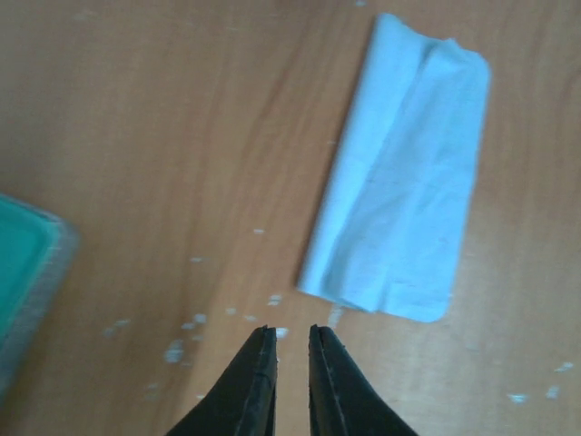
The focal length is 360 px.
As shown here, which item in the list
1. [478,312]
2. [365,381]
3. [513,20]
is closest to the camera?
[365,381]

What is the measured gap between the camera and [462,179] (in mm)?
167

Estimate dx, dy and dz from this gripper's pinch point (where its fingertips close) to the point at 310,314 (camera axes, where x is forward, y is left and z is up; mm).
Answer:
(56, -8, -6)

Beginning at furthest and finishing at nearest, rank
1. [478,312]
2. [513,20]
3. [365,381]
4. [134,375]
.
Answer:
[513,20] → [478,312] → [134,375] → [365,381]

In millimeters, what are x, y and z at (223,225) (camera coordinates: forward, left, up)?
(151, 27, -3)

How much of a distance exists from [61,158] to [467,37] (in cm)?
20.0

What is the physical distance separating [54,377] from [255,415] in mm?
113

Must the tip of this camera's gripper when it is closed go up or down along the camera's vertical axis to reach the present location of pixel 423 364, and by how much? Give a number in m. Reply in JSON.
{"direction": "down", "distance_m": 0.029}

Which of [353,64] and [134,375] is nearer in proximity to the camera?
[134,375]

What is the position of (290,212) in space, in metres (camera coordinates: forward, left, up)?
(0.156, -0.001, 0.003)

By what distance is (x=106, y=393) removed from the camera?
138 mm

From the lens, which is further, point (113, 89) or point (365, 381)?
point (113, 89)

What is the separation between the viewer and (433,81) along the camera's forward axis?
0.562 feet

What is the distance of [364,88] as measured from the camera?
166 mm

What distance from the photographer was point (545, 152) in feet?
0.57

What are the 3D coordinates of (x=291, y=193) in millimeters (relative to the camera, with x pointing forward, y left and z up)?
(157, -2, 11)

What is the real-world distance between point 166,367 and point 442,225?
0.439 feet

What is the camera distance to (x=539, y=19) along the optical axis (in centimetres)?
18.5

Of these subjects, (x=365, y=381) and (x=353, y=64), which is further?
(x=353, y=64)

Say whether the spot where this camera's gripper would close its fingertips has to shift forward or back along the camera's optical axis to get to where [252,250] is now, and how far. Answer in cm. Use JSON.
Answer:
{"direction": "forward", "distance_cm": 5.7}

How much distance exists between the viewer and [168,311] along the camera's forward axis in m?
0.14

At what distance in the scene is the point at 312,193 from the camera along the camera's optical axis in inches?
6.22

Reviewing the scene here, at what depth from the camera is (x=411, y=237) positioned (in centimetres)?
16.0

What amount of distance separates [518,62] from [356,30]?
0.283ft

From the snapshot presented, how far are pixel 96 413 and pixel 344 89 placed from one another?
17.2cm

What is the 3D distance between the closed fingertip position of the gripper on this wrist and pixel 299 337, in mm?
56

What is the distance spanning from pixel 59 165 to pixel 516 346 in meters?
0.21
